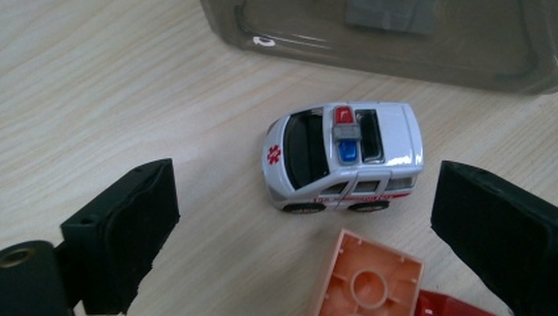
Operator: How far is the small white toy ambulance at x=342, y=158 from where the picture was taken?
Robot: 97 millimetres
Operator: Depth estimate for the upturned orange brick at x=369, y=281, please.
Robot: 102 millimetres
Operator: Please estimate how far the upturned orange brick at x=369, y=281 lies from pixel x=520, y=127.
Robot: 120 millimetres
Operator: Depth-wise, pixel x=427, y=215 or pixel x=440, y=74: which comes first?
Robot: Pixel x=427, y=215
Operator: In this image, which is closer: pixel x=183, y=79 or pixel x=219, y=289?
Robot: Pixel x=219, y=289
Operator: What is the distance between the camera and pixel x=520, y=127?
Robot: 148 millimetres
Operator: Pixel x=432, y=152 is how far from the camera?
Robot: 142 millimetres
